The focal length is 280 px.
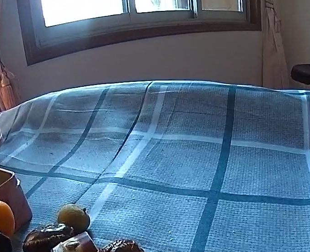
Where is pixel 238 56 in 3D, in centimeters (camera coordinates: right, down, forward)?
(61.9, -55.8, 204.4)

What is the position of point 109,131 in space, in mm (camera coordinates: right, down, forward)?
(-65, 6, 396)

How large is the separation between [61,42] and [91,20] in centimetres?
21.3

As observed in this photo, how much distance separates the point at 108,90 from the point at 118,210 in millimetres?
264

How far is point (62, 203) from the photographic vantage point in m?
0.269

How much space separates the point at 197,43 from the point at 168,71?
0.998ft

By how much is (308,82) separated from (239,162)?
1778mm

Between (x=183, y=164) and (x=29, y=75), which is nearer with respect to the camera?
(x=183, y=164)

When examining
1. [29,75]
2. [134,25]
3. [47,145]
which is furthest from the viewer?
[134,25]

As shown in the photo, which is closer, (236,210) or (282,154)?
(236,210)

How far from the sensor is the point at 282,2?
2161 millimetres

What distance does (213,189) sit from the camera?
0.262 meters

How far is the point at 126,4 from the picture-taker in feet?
4.763

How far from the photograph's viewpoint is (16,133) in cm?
47.4

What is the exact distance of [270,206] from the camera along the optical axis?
0.224 metres

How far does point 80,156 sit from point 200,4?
67.31 inches

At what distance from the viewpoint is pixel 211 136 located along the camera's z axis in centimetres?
34.9

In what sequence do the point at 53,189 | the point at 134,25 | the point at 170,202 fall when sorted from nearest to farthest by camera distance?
the point at 170,202 → the point at 53,189 → the point at 134,25

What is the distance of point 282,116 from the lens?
1.127 ft

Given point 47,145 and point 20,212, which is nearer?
point 20,212

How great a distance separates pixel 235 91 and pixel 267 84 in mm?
2073

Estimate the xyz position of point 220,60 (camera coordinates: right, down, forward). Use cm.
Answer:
(45.0, -47.6, 192.9)

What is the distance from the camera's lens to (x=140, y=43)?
1492 millimetres
